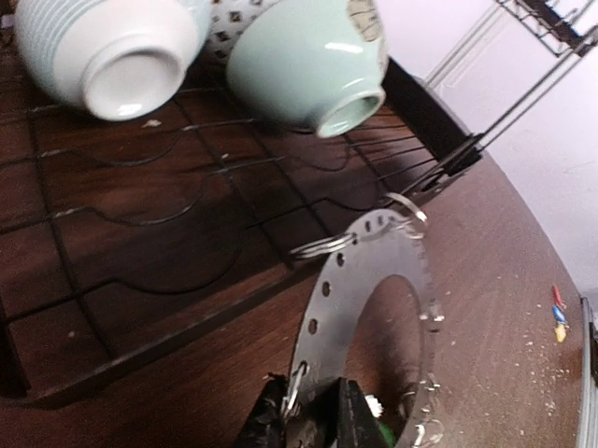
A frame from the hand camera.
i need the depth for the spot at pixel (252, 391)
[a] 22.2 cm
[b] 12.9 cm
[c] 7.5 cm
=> b
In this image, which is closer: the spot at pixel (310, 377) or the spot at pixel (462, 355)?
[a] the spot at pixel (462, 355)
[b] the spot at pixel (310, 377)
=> b
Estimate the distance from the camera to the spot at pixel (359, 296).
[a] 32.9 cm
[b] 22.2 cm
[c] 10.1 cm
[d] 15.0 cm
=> c
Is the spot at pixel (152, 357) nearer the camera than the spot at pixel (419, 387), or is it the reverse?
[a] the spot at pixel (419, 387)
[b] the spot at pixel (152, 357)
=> b
